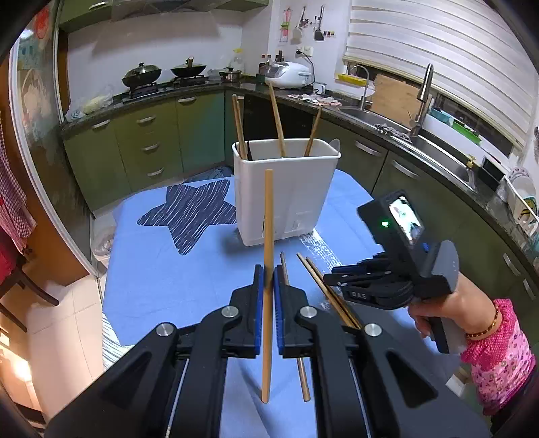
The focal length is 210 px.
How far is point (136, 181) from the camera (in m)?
1.377
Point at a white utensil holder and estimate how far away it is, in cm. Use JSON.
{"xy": [286, 195], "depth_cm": 28.4}
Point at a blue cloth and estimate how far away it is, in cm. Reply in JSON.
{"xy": [162, 270], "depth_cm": 28.9}
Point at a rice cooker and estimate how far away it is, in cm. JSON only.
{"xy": [290, 76], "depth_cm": 116.0}
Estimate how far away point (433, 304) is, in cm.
13.6
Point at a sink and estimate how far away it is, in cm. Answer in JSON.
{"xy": [435, 148], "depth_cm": 76.7}
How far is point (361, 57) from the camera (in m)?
1.008
